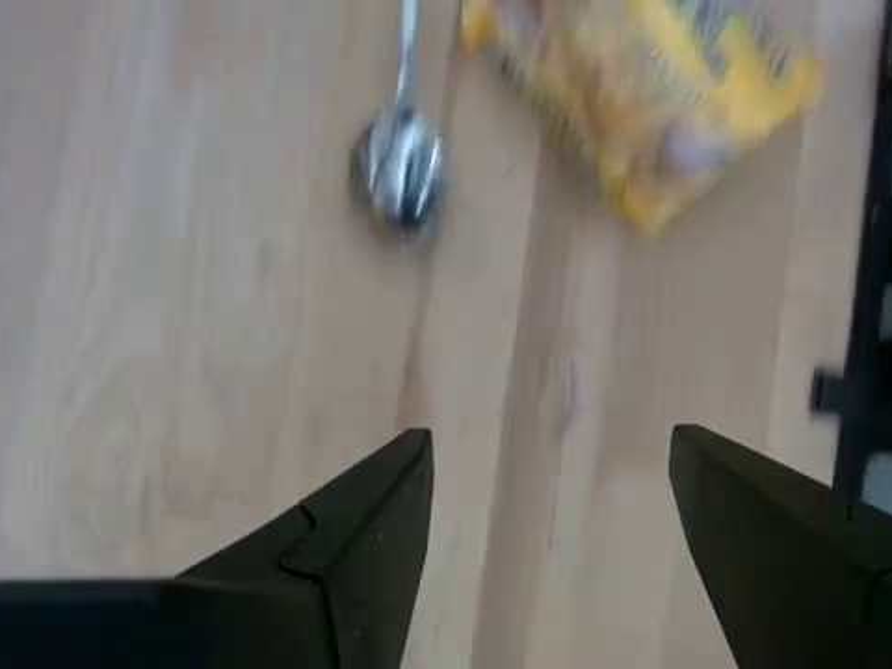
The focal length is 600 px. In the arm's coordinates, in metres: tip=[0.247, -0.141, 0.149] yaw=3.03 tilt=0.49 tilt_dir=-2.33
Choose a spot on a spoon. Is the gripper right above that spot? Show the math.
Spoon: pixel (398, 164)
Where the gripper would land: (405, 399)
Error right in the image ≈ -0.006 m
Error up in the image ≈ 0.094 m
Image right, in the arm's axes = (cos(yaw), sin(yaw)) = (cos(3.03), sin(3.03)) = (-0.994, 0.111)
Image up, in the arm's axes = (-sin(yaw), cos(yaw)) = (-0.111, -0.994)
Move = error right × image right + error up × image up = -0.006 × (-0.994, 0.111) + 0.094 × (-0.111, -0.994) = (-0.004, -0.094) m
New position = tip + move = (0.247, -0.141) + (-0.004, -0.094) = (0.243, -0.235) m
Length of the move = √((-0.004)² + (-0.094)²) = 0.094 m
Lined up (within 0.02 m)? 0.094 ≥ 0.02, so no
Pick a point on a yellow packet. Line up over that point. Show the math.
Yellow packet: pixel (645, 84)
Where the gripper would land: (405, 399)
Error right in the image ≈ 0.088 m
Error up in the image ≈ 0.127 m
Image right, in the arm's axes = (cos(yaw), sin(yaw)) = (cos(3.03), sin(3.03)) = (-0.994, 0.111)
Image up, in the arm's axes = (-sin(yaw), cos(yaw)) = (-0.111, -0.994)
Move = error right × image right + error up × image up = 0.088 × (-0.994, 0.111) + 0.127 × (-0.111, -0.994) = (-0.102, -0.116) m
New position = tip + move = (0.247, -0.141) + (-0.102, -0.116) = (0.145, -0.257) m
Length of the move = √((-0.102)² + (-0.116)²) = 0.154 m
Lined up already (within 0.02 m)? 0.154 ≥ 0.02, so no
